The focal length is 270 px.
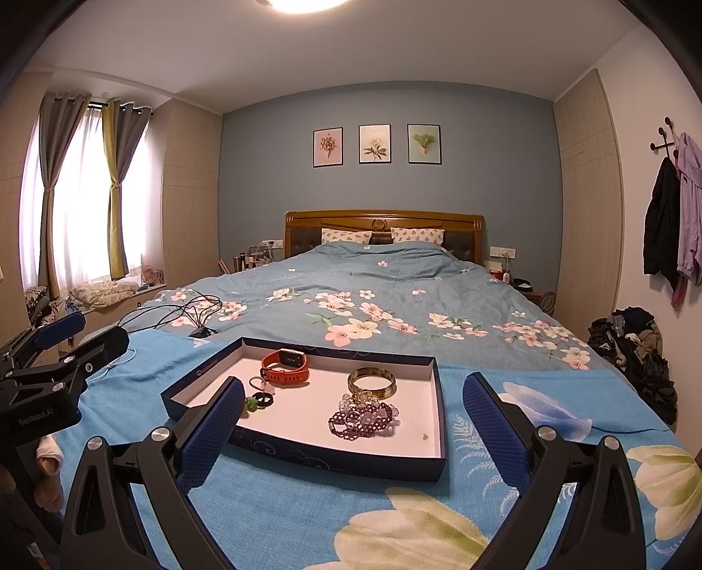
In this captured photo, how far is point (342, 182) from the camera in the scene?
2306 millimetres

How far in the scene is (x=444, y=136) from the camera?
1966 mm

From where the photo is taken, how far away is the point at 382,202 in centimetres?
227.4

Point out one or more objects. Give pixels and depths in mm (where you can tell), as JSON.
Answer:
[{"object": "orange watch", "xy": [284, 366]}, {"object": "shallow dark blue box", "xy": [315, 458], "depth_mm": 198}, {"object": "wooden headboard", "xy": [384, 222], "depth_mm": 2234}, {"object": "gold bangle", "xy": [371, 382]}, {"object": "purple bead bracelet", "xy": [359, 419]}, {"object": "small black ring", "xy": [264, 400]}]

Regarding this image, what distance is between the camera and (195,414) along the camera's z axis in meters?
0.07

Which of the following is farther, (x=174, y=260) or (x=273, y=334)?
(x=174, y=260)

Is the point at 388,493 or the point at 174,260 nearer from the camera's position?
the point at 388,493

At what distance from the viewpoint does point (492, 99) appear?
5.666 feet

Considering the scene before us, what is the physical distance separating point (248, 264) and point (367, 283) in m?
1.71

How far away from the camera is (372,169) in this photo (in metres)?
2.21

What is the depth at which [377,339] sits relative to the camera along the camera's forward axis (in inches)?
24.47

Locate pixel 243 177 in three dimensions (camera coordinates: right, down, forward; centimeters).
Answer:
(-118.3, -137.1, 252.2)

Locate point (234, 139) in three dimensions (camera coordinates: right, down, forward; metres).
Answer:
(-1.339, -1.857, 2.421)

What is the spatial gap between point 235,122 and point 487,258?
3.04 metres

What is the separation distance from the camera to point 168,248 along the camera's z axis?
2088 millimetres

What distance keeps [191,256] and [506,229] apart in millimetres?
3070

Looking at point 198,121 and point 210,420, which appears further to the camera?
point 198,121

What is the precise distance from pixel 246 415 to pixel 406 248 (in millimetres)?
1832
